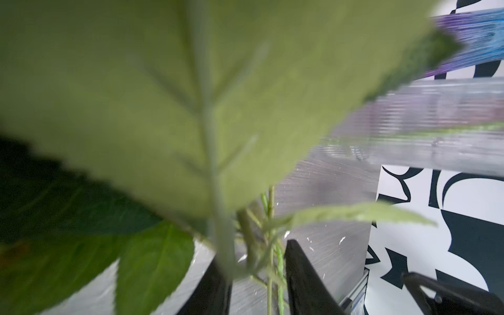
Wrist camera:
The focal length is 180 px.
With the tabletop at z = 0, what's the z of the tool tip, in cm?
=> Roughly 6.2 centimetres
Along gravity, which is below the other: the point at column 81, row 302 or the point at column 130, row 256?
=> The point at column 81, row 302
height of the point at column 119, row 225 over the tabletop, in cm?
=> Roughly 3.3 centimetres
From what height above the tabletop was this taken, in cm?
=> Roughly 12.3 centimetres
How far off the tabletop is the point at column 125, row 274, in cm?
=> Roughly 4.3 centimetres
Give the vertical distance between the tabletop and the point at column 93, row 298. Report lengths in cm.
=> Roughly 0.0 centimetres
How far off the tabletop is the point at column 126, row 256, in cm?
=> Roughly 3.8 centimetres
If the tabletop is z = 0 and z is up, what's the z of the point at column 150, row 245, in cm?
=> Roughly 3.4 centimetres
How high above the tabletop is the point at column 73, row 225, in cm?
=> Roughly 3.4 centimetres
